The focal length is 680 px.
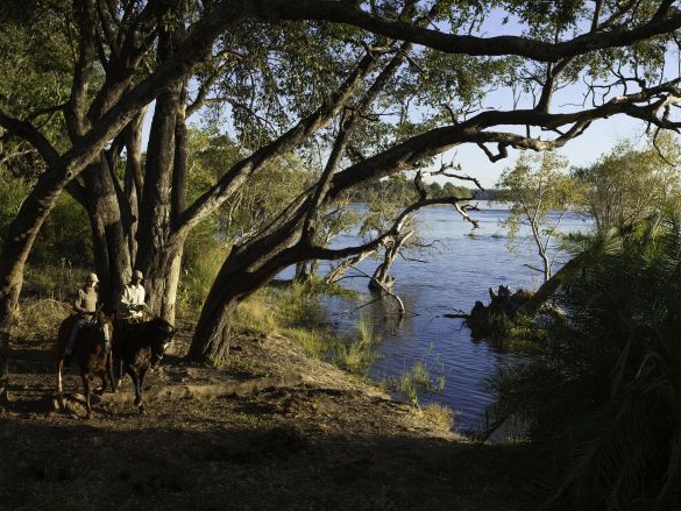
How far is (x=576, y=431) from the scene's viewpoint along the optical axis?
6.83 meters

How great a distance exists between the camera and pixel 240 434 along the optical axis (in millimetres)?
8939

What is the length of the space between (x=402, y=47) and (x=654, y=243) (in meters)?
6.05

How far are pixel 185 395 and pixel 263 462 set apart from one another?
3115mm

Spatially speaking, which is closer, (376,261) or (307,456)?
(307,456)

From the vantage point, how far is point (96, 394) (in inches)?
386

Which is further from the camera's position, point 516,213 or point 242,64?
point 516,213

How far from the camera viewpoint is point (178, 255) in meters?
12.9

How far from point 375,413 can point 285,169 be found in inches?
941

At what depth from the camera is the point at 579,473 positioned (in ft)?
21.9

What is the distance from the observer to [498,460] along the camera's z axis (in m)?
8.11

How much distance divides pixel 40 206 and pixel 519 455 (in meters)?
6.63

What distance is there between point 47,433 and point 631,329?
22.6 feet

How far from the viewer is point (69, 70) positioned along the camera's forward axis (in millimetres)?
16397

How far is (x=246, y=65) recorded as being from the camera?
1187cm

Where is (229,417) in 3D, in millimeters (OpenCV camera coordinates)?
(-1591, 2329, 9826)

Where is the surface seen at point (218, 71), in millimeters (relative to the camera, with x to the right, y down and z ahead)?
(-2253, -3391, 12593)

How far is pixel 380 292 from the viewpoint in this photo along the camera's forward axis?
30480 millimetres

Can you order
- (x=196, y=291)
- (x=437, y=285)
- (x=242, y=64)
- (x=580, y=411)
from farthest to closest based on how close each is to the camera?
(x=437, y=285)
(x=196, y=291)
(x=242, y=64)
(x=580, y=411)

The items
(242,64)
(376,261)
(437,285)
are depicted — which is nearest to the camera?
(242,64)

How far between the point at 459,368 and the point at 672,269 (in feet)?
39.7

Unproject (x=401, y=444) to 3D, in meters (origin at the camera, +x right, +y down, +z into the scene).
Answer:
(0.83, 2.59, 9.36)

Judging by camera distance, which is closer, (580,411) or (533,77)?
(580,411)
